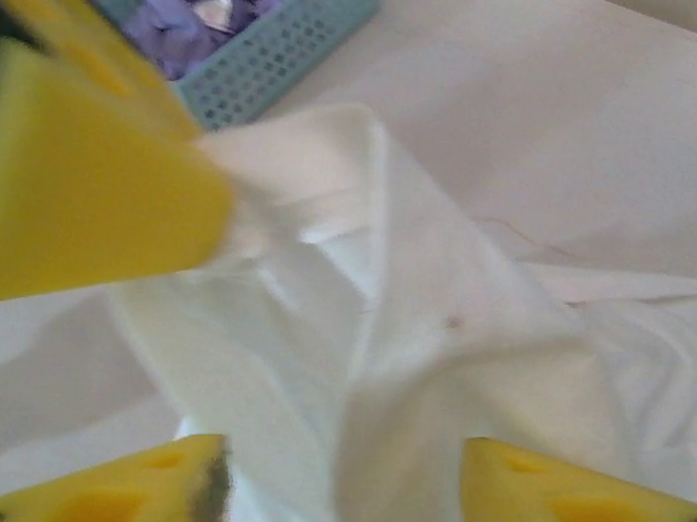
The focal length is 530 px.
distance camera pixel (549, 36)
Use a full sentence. The camera is separated from pixel (549, 36) by 20 in.
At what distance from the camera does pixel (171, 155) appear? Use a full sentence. Looking through the camera, pixel (171, 155) is about 3 in away.
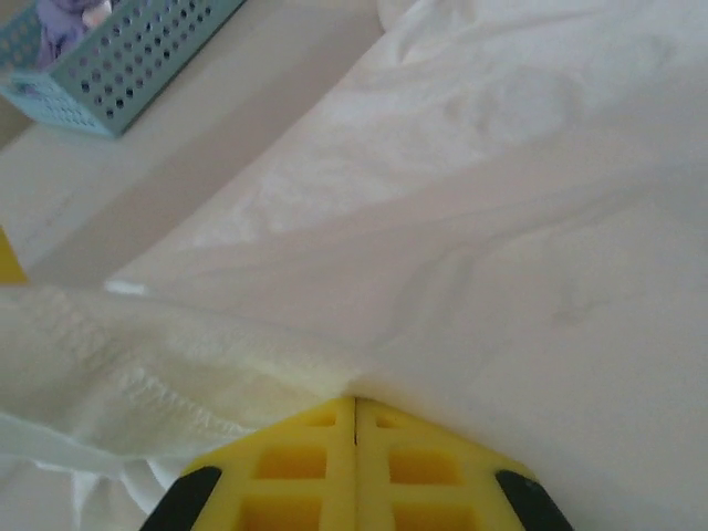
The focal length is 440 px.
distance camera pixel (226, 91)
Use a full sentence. The camera is separated from pixel (226, 91) by 17 in.
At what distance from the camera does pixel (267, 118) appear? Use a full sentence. Looking through the camera, pixel (267, 118) is about 15 in away.
